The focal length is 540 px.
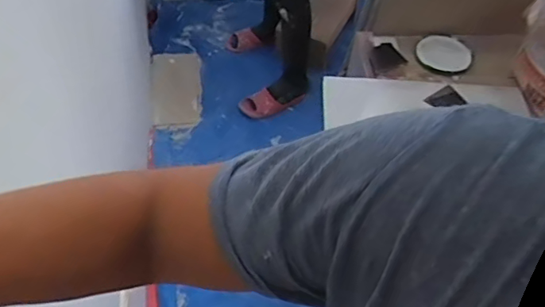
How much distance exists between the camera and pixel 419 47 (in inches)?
65.77

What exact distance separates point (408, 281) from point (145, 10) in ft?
7.283

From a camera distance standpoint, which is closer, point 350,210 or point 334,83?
point 350,210

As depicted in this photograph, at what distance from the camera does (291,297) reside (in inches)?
14.01

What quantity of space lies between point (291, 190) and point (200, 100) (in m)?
1.868

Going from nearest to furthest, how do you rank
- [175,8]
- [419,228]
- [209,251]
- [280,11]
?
1. [419,228]
2. [209,251]
3. [280,11]
4. [175,8]

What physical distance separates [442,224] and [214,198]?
0.161 metres

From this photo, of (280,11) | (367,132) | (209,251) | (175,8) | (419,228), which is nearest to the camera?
(419,228)

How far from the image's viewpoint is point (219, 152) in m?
2.000

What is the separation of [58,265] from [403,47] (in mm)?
1520

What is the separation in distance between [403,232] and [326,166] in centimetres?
6.2

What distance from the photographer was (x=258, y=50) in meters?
2.372

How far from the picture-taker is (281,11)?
6.341 ft

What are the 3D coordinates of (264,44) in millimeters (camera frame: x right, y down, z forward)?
(-36, -475, 2339)

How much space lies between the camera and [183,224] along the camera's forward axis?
387 millimetres

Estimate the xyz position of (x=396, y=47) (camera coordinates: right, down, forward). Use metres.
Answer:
(0.392, -0.333, 1.696)

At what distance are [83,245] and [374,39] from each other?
4.758 feet

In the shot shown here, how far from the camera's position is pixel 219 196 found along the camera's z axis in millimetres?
362

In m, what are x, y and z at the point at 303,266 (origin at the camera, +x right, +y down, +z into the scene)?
(0.019, 0.069, 0.329)

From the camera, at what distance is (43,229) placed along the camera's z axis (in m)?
0.351

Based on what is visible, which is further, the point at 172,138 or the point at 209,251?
the point at 172,138

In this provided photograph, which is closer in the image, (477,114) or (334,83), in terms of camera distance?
(477,114)

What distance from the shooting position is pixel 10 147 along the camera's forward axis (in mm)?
2154
